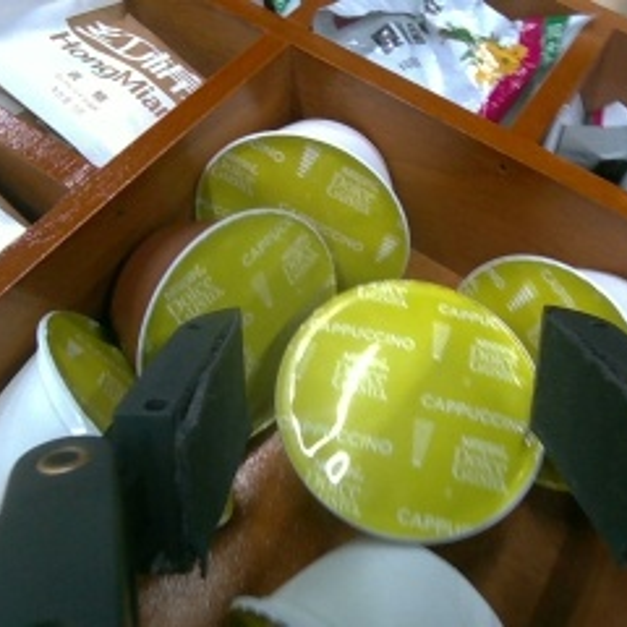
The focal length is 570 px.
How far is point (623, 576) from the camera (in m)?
0.101
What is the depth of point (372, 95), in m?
0.137
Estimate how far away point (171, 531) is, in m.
0.070
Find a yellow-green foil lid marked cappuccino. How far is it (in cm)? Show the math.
Pixel: (403, 387)
Edges: (394, 280), (421, 542)
Size in pixels = √((421 - 394)² + (542 - 280)²) = 263 px
True size ≈ 5.3 cm
Distance = focal length · true size / size in pixels = 570 · 5.3 / 263 = 11.5 cm
